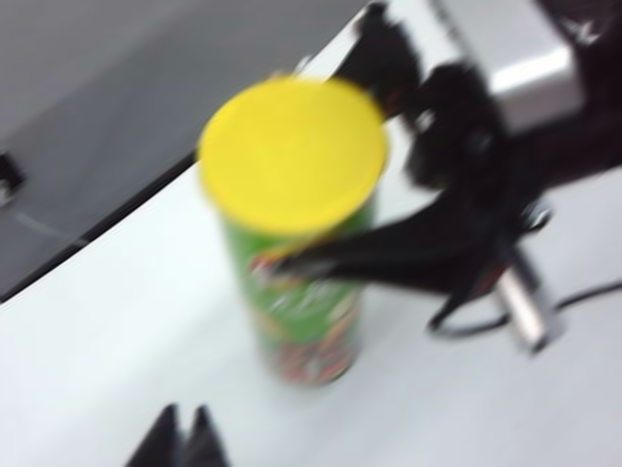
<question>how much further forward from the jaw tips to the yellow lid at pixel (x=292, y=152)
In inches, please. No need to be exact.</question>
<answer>approximately 6 inches</answer>
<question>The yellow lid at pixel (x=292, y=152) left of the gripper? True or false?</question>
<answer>false</answer>
